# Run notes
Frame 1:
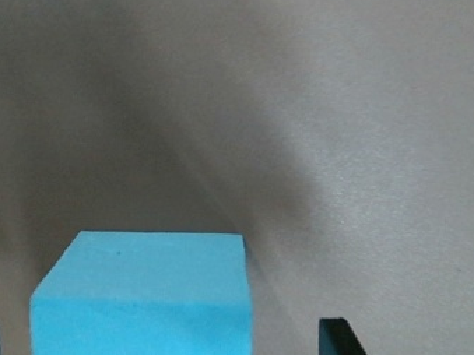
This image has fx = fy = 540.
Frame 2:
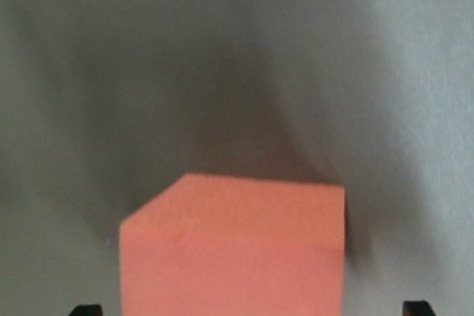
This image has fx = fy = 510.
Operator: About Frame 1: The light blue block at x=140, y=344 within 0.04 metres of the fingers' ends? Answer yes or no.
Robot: Yes.
